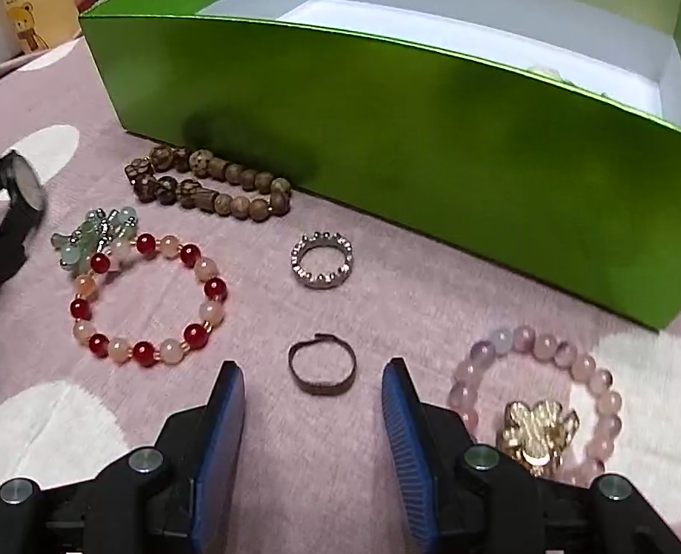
nearest to cam (point column 133, row 234|point column 398, row 517) ... Point column 398, row 517
point column 398, row 517 → point column 576, row 389 length ... 6.7 cm
point column 576, row 389 or point column 159, row 331 farther away ... Point column 159, row 331
camera range to point column 456, row 463 ... 8.1 cm
point column 232, row 166 compared to point column 444, row 458, nearer ... Point column 444, row 458
point column 456, row 463 to point column 159, row 331 straight line ... 11.0 cm
